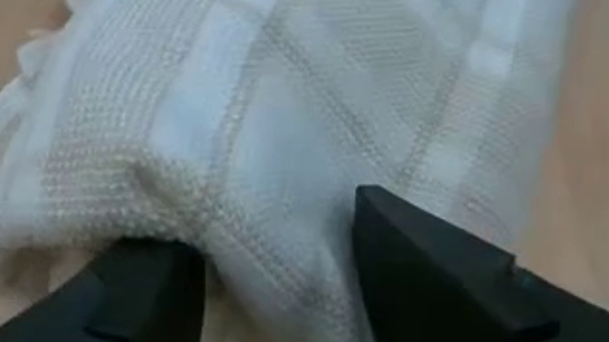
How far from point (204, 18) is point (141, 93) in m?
0.020

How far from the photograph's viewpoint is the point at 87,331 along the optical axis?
60 mm

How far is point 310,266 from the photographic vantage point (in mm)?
97

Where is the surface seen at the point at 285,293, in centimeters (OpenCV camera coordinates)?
(-0.3, 1.8, 9.5)

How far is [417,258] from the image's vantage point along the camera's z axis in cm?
8.4

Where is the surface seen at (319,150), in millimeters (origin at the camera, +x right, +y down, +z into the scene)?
(2, -4, 107)

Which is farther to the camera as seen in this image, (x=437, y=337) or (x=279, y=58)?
(x=279, y=58)

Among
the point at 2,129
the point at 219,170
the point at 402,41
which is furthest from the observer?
the point at 2,129

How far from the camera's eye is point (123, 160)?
0.282 ft

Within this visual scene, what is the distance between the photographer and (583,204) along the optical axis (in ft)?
0.682

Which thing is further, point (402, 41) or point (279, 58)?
point (402, 41)

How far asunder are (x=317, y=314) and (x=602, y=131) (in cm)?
16.9

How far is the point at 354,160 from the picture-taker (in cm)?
11.3

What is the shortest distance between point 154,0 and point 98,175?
37mm

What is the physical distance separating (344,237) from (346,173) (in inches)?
0.45

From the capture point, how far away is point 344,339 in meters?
0.102

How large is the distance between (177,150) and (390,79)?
5.3 cm

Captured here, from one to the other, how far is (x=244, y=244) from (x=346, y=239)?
23 mm

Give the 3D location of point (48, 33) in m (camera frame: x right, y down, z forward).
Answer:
(-0.083, -0.044, 0.190)

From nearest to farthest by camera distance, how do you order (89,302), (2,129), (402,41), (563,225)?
(89,302) → (402,41) → (2,129) → (563,225)

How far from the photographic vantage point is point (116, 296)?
66 millimetres

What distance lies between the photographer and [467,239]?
0.087 m

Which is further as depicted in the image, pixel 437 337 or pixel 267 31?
pixel 267 31
